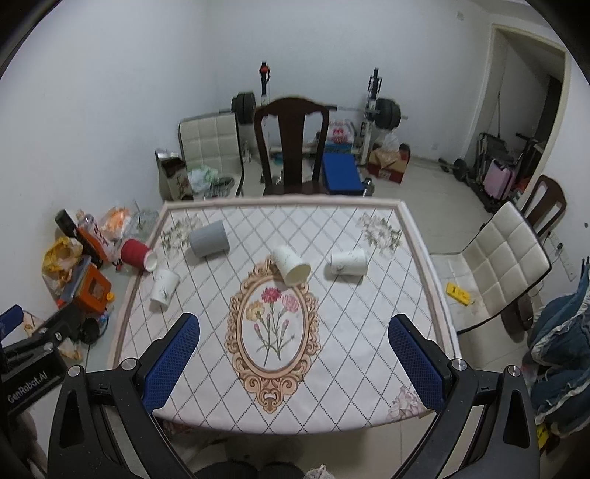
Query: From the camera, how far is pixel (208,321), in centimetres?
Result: Approximately 49.8 centimetres
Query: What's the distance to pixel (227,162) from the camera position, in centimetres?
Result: Approximately 136.7 centimetres
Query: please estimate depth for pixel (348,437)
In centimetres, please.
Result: Approximately 79.7 centimetres
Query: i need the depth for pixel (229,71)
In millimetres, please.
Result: Approximately 1568 millimetres
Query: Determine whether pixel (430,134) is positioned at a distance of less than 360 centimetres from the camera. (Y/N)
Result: Y
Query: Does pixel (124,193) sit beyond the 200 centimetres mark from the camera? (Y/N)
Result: N
